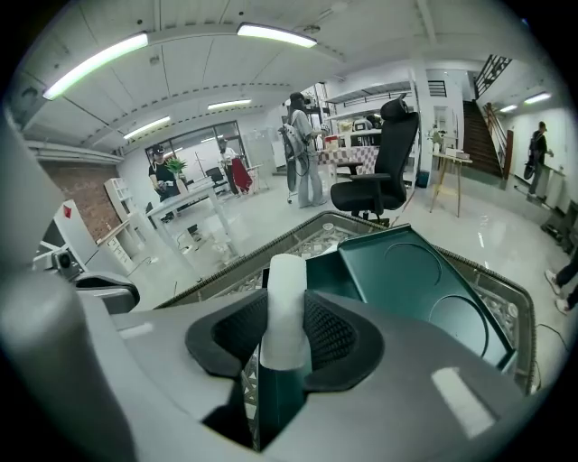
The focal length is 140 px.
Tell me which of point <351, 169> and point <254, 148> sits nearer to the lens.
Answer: Measured from the camera, the closer of point <351, 169> and point <254, 148> is point <351, 169>.
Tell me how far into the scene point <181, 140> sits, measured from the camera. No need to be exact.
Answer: The distance from the camera to point <181, 140> is 3.4 meters.
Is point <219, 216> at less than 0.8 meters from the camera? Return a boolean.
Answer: False
